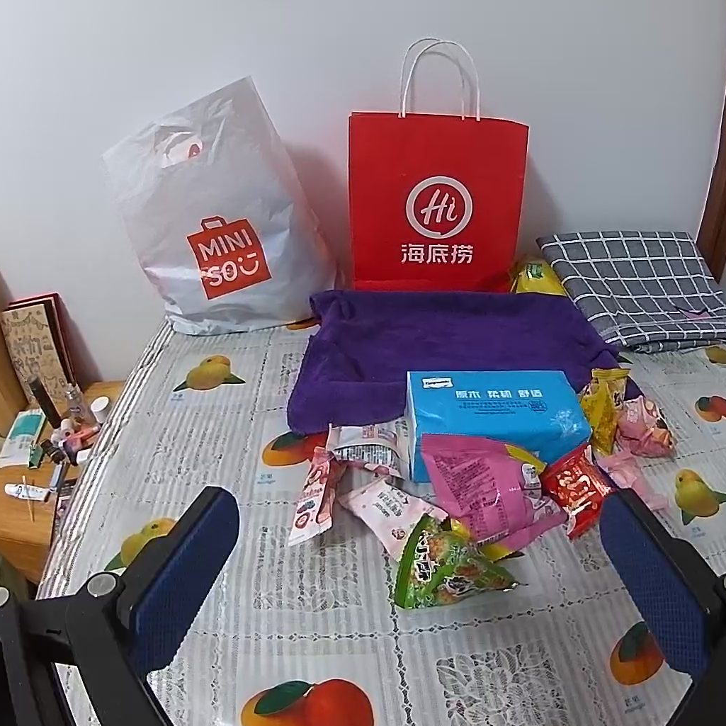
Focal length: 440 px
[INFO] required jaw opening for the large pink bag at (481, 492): 68mm
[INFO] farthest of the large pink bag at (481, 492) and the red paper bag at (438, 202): The red paper bag
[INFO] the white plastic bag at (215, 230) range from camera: 461mm
